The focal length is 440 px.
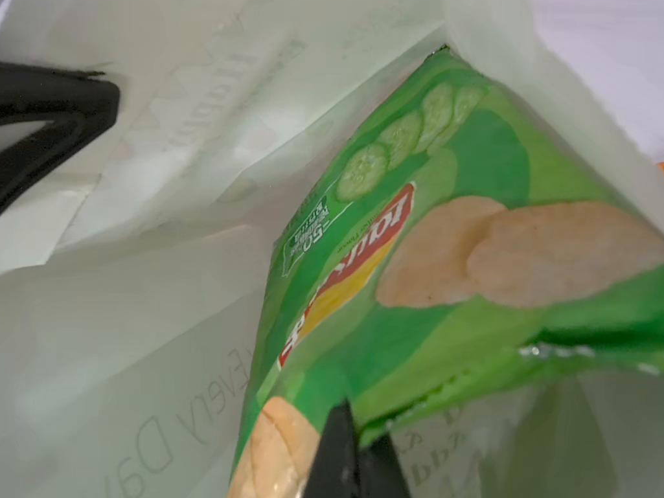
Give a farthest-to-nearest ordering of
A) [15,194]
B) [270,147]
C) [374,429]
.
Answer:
[270,147] → [15,194] → [374,429]

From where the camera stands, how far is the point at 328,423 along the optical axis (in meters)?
0.091

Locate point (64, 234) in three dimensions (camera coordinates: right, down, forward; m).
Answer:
(-0.103, -0.006, 0.174)

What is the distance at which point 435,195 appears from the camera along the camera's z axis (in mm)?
124

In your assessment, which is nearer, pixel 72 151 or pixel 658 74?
pixel 72 151

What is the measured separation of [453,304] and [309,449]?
42mm

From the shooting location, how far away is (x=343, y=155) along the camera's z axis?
21.1cm

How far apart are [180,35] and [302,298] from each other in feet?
0.296

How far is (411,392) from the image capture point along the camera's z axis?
84 millimetres

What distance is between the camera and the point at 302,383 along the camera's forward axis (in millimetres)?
111

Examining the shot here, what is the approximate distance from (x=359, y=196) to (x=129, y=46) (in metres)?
0.090

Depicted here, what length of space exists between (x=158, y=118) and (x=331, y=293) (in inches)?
3.52

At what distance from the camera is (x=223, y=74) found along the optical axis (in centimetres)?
15.9

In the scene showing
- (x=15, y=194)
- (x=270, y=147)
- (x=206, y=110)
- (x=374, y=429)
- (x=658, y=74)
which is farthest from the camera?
(x=658, y=74)

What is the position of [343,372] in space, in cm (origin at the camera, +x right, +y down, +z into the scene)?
(0.3, 2.5, 10.2)

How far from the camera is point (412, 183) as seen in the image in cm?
13.9

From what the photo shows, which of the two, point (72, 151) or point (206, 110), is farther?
point (206, 110)

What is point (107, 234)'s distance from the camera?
192 mm

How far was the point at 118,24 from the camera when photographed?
11.7cm

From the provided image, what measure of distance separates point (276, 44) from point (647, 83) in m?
0.329

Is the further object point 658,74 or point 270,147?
point 658,74

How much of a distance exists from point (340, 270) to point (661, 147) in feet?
1.084

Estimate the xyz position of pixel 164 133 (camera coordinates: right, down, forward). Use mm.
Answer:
(-65, -43, 167)
